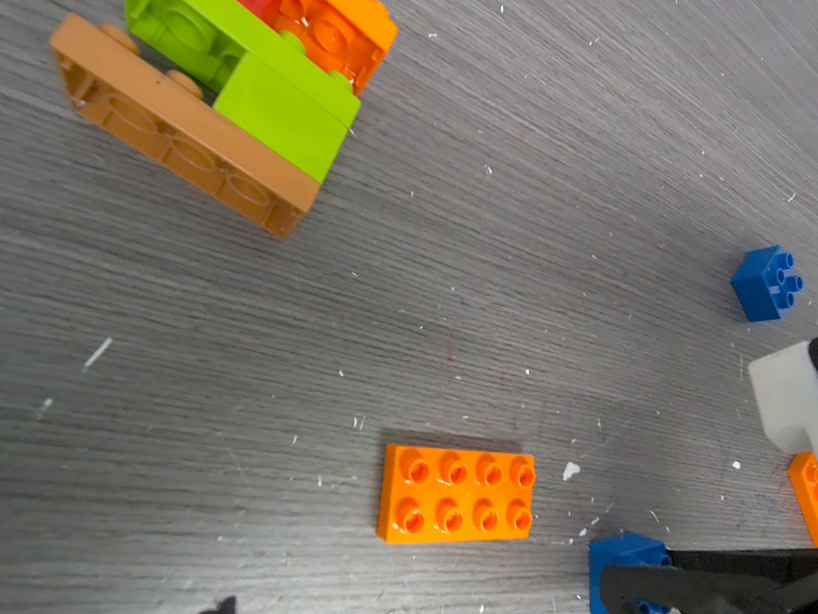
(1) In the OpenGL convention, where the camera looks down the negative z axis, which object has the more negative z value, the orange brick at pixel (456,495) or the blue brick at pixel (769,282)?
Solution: The blue brick
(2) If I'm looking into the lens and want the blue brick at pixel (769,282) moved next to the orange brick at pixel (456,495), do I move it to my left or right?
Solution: Right
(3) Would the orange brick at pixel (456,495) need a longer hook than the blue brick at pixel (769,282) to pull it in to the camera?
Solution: No
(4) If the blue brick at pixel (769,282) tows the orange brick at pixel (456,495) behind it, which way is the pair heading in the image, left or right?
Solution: Right
